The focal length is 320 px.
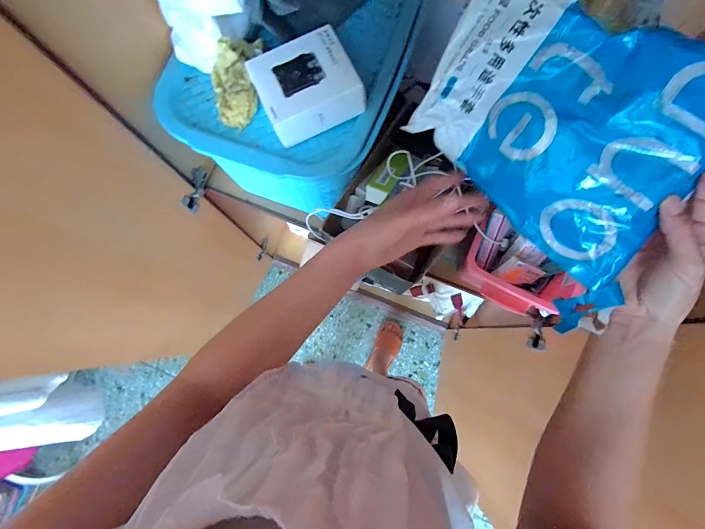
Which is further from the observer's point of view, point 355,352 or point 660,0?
point 355,352

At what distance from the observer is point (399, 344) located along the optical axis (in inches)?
52.23

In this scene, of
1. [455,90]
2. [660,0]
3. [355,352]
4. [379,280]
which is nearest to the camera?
[455,90]

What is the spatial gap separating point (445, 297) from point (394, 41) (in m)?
0.640

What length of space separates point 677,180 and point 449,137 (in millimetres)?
187

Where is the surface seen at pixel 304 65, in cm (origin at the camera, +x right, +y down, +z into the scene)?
(-6.5, -27.1, 43.6)

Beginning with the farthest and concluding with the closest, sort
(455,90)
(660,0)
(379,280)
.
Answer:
(379,280) → (660,0) → (455,90)

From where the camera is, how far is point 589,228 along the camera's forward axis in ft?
0.918

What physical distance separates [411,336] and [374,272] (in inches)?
15.51

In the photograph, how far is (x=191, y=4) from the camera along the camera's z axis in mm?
407

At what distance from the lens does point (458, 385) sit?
1167 mm

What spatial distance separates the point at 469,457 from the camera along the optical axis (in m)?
1.064

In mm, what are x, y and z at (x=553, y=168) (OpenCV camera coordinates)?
(176, -84, 279)

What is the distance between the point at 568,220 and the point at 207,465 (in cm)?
34.6

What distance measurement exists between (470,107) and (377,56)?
263 millimetres

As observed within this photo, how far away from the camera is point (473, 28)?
0.935 feet

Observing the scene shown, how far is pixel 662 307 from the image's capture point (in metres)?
0.276

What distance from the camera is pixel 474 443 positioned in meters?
1.063

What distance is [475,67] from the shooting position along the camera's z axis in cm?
29.6

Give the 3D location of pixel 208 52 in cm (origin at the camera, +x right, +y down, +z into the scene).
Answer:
(-20.9, -30.8, 46.6)

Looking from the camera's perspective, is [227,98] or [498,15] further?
[227,98]

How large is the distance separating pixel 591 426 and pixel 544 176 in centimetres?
23.4

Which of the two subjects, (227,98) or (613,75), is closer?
(613,75)
